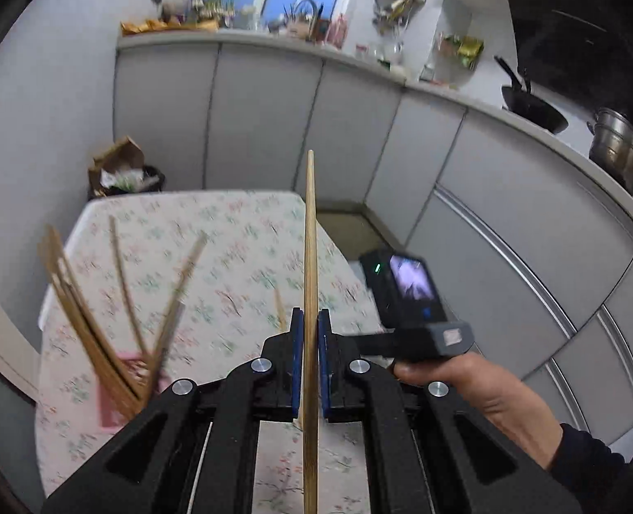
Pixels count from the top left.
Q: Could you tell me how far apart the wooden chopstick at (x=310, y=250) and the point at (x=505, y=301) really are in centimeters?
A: About 77.2 cm
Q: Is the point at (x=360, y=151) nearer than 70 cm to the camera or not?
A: No
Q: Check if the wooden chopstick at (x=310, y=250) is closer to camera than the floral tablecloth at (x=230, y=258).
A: Yes
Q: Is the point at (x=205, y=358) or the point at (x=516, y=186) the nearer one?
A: The point at (x=205, y=358)
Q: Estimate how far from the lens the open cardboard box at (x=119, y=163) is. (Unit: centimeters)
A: About 63.2 cm
